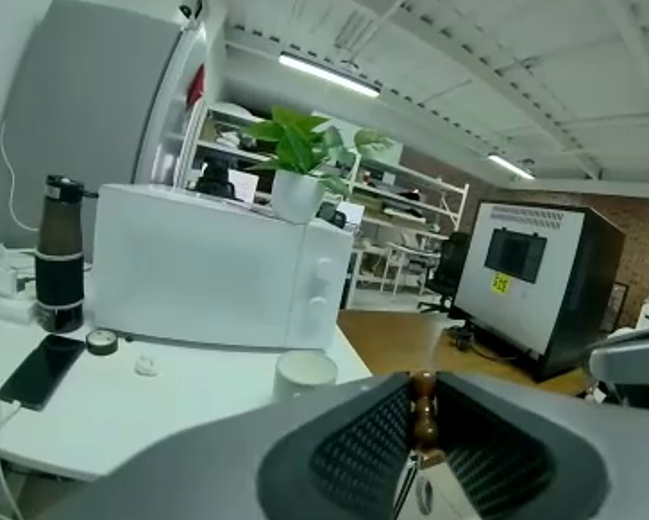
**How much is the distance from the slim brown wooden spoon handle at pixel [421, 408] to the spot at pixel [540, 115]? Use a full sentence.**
The spot at pixel [540, 115] lies at a distance from the slim brown wooden spoon handle at pixel [421, 408] of about 12.4 feet.

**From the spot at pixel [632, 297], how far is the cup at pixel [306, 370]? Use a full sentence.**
The segment joining the spot at pixel [632, 297] and the cup at pixel [306, 370] has a length of 15.4 feet.

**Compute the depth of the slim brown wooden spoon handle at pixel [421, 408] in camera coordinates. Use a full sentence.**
The distance from the camera to the slim brown wooden spoon handle at pixel [421, 408] is 0.3 feet.

